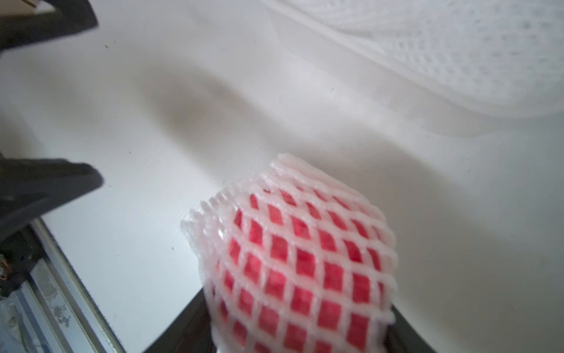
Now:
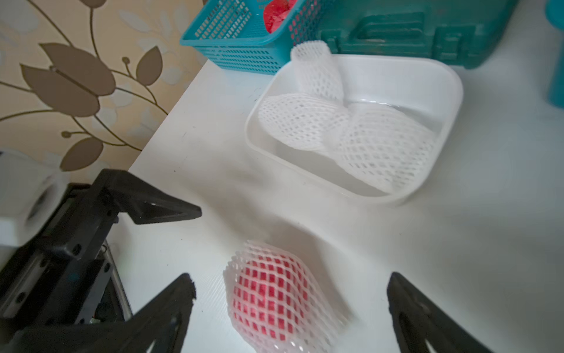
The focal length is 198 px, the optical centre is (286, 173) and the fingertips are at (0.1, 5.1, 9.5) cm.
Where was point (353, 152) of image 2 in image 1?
[460, 33]
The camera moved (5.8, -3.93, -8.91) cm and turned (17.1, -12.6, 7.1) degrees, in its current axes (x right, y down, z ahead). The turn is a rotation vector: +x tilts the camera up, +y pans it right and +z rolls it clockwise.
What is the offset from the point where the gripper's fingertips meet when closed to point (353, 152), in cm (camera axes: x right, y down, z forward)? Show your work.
In image 1: (460, 33)
Lens distortion: small
With the camera's turn undone = (460, 33) rotated by (-17.1, 12.6, -7.1) degrees = (493, 66)
Disparity in x = 493 − 353 = 140 px
Pixels from centre = 493 − 286 = 207 px
Depth = (focal length × move right − pixels from centre × move ahead) / disparity = (198 × 5.8 − 207 × (-8.91)) / 140 = (1148.4 − (-1844.37)) / 140 = 2992.77 / 140 = 21.4 cm
Right of the camera ≈ 7.3 cm
Down from the camera ≈ -2.0 cm
Offset = (right, down, depth) − fingertips = (7.3, -2.0, 21.4) − (0.1, 5.1, 9.5) = (7.2, -7.1, 11.9) cm
Between the fingers? no
